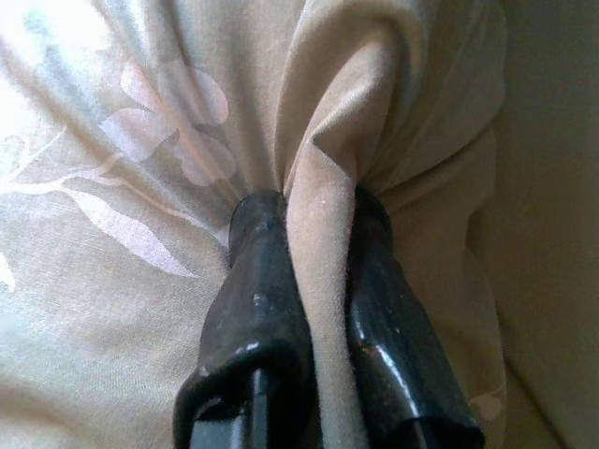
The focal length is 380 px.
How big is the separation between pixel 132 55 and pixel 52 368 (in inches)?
2.79

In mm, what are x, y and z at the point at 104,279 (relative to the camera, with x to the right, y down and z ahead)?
(-45, 14, 87)

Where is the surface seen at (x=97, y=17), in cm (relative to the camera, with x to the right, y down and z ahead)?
(-4.4, -4.5, 8.3)

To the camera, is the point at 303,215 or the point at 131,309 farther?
the point at 131,309

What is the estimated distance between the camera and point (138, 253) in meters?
0.088

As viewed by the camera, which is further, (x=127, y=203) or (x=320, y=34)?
(x=127, y=203)

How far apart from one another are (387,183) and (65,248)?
0.079 metres

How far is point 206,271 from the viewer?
89 mm

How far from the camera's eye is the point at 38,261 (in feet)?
0.288

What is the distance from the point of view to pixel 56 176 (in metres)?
0.090

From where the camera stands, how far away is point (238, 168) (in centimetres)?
8.6

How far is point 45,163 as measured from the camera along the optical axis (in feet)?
0.294

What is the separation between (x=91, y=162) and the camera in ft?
0.288

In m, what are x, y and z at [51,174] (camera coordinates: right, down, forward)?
(-0.059, -0.011, 0.090)

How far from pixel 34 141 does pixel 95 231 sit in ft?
0.085

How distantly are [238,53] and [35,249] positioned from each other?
66mm

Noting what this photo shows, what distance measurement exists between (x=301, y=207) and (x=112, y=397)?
59 mm

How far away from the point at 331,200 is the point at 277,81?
0.033 m

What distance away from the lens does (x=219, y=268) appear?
0.089 m

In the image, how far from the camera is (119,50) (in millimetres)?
84
